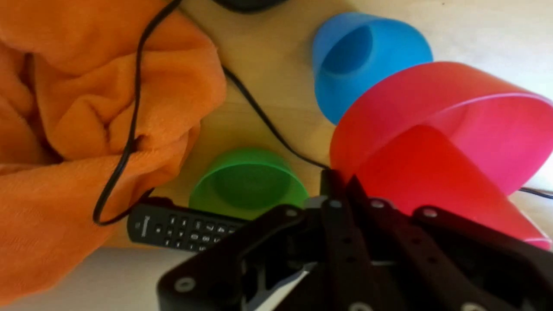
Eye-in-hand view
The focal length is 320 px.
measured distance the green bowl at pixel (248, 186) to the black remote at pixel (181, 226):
3.8 inches
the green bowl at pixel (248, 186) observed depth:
14.2 inches
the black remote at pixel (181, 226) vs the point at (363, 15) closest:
the point at (363, 15)
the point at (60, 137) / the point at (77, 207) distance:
2.1 inches
